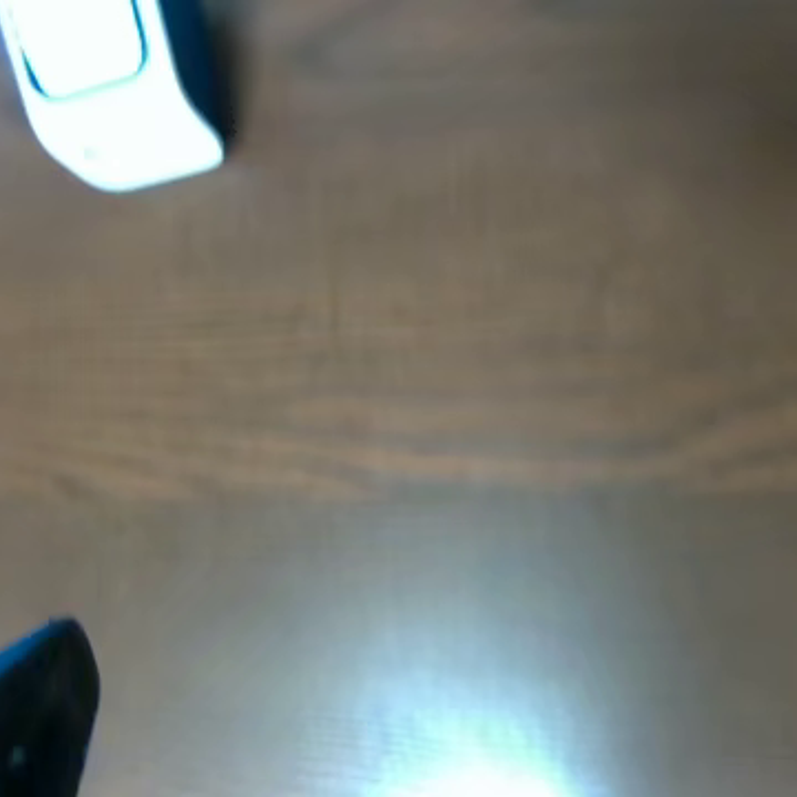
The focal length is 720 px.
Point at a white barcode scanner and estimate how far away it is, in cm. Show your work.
Pixel: (111, 56)
Edges: (23, 96), (220, 96)
Apparent size = 220 − 23 = 197 px
Real size ≈ 9.8 cm
Depth = focal length × real size ÷ apparent size = 720 × 9.8 ÷ 197 = 35.8 cm
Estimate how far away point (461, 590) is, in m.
0.356
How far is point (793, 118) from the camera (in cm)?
33.2
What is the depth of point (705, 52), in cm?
34.5
